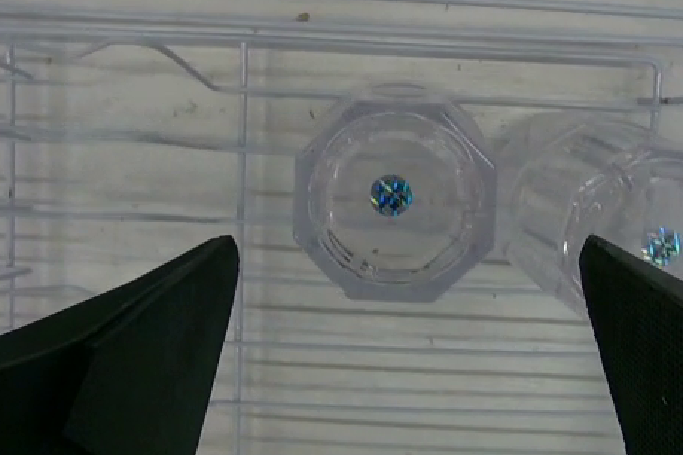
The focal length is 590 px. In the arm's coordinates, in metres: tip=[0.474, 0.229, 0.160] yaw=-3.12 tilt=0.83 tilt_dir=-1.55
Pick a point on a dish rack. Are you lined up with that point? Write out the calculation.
Dish rack: at (124, 98)
Spot straight below the gripper: (405, 212)
Error right in the image ≈ -0.138 m
Error up in the image ≈ 0.041 m
Image right, in the arm's axes = (cos(yaw), sin(yaw)) = (cos(-3.12), sin(-3.12)) = (-1.000, -0.022)
Image up, in the arm's axes = (-sin(yaw), cos(yaw)) = (0.022, -1.000)
Move = error right * image right + error up * image up = -0.138 * (-1.000, -0.022) + 0.041 * (0.022, -1.000) = (0.139, -0.038) m
New position = tip + move = (0.474, 0.229) + (0.139, -0.038) = (0.613, 0.191) m
Distance to move = sqrt(0.139^2 + (-0.038)^2) = 0.144 m
Lined up (within 0.02 m)? 0.144 >= 0.02, so no
